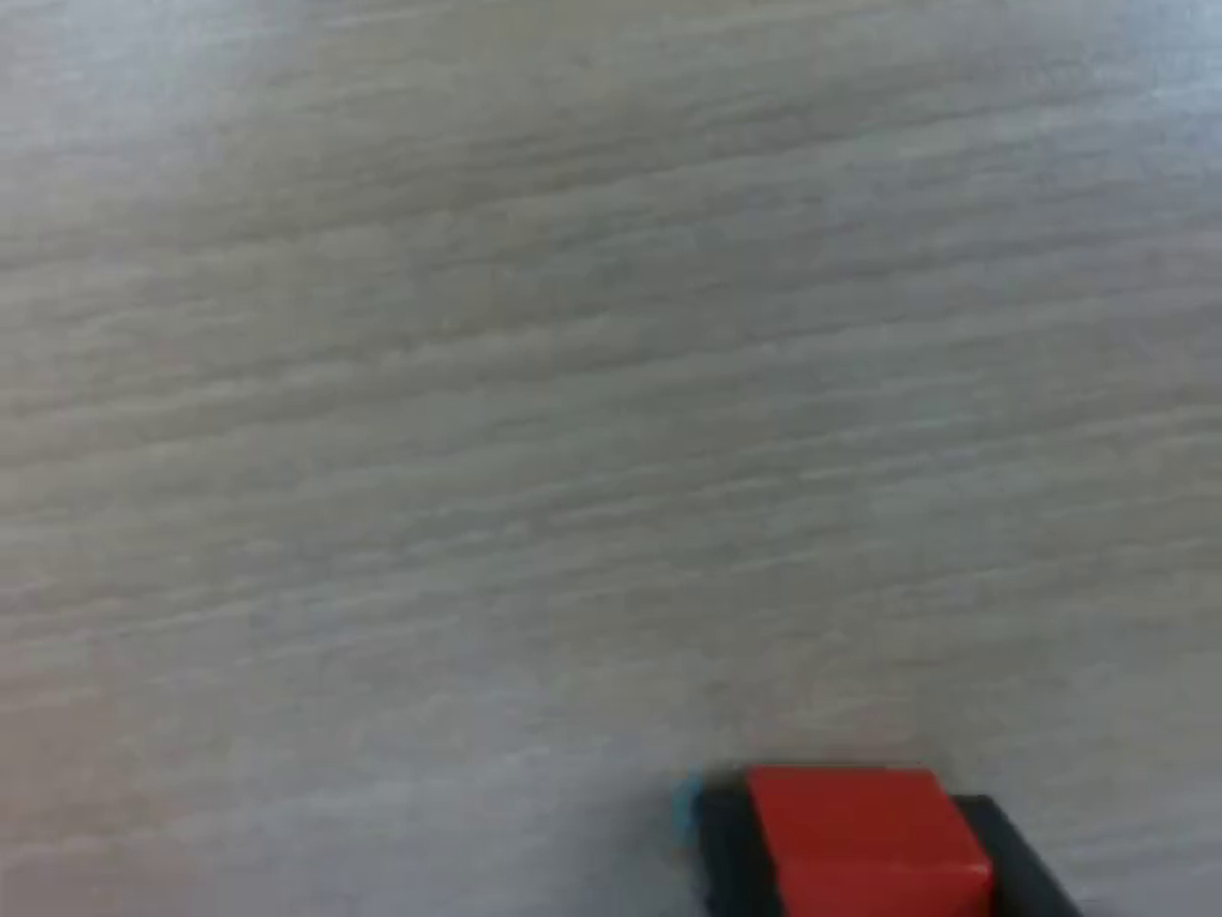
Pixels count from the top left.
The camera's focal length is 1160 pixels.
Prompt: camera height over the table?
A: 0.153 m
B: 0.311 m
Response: A: 0.153 m

